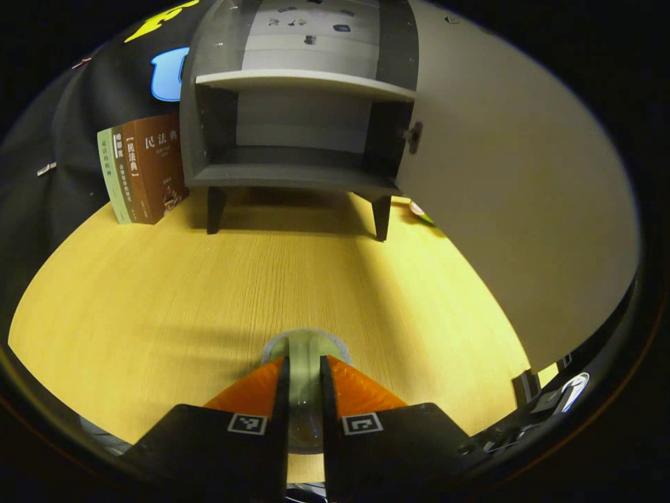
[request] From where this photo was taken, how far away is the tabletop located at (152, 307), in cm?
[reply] That's 21.8 cm.
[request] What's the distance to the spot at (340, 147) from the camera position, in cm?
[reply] 53.3 cm or so.
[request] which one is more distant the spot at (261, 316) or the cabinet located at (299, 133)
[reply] Looks like the cabinet located at (299, 133).
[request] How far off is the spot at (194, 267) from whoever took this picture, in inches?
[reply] I'd say 11.5 in.
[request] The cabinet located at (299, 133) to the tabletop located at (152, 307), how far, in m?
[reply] I'd say 0.538 m.
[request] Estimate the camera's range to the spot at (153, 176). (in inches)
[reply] Close to 12.6 in.
